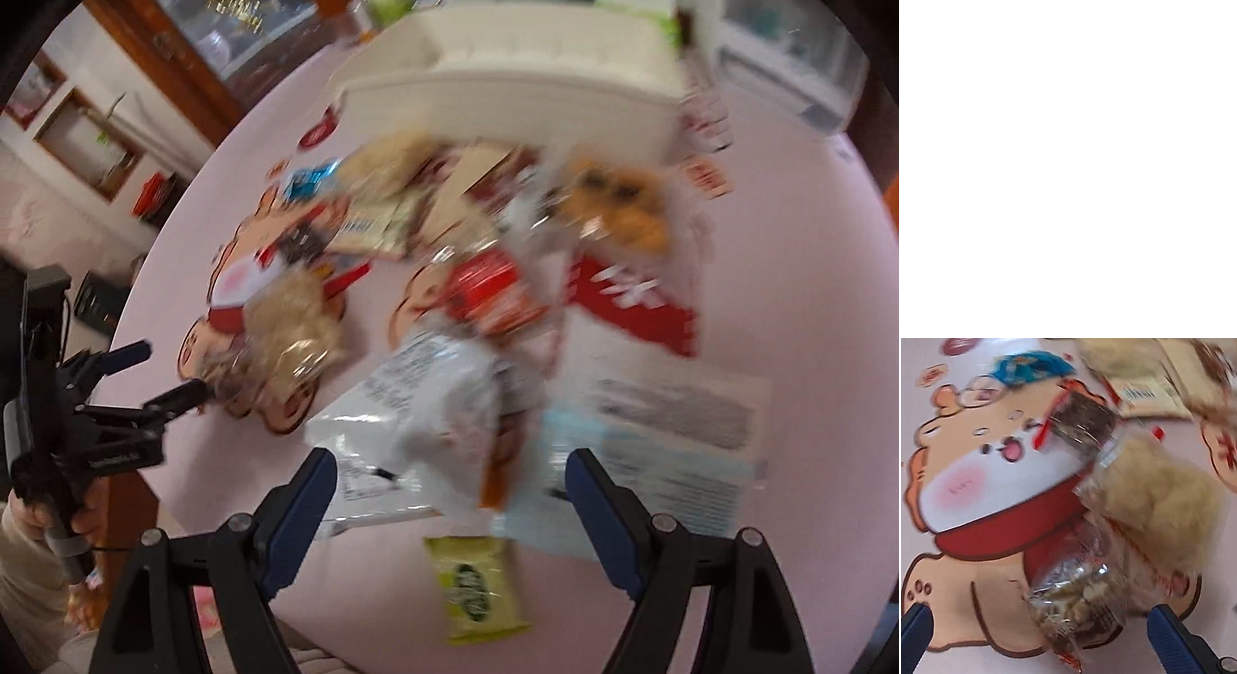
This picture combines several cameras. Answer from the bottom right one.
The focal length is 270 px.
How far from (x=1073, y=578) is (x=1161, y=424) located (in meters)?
0.15

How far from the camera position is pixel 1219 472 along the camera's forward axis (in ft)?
0.63

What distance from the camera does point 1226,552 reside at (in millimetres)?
166

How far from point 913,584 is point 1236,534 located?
0.23 meters

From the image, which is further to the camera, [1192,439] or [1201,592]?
[1192,439]

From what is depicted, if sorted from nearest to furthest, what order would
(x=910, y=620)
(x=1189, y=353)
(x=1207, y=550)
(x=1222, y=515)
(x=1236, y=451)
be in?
(x=910, y=620) → (x=1207, y=550) → (x=1222, y=515) → (x=1236, y=451) → (x=1189, y=353)

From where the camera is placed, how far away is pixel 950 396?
22.6 centimetres

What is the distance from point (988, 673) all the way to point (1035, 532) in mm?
95

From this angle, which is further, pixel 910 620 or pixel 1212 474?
pixel 1212 474

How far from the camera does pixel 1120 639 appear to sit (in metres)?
0.14

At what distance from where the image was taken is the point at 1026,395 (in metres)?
0.22

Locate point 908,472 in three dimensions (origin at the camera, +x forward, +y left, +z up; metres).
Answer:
(0.192, 0.130, 0.030)

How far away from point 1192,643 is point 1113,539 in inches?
3.78

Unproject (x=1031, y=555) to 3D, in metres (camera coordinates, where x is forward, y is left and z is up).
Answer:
(0.165, 0.023, -0.031)

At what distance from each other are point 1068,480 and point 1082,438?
3.1 centimetres

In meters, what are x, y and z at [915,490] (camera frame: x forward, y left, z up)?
(0.185, 0.118, 0.014)

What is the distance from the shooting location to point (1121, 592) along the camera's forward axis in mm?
134

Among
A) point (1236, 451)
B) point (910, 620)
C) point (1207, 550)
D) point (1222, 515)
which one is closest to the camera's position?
point (910, 620)

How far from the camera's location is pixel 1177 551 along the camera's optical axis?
0.14m

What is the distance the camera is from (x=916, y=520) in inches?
6.88

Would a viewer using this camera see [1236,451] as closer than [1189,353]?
Yes

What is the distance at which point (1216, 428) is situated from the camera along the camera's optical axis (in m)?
0.21

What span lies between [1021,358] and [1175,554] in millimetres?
192
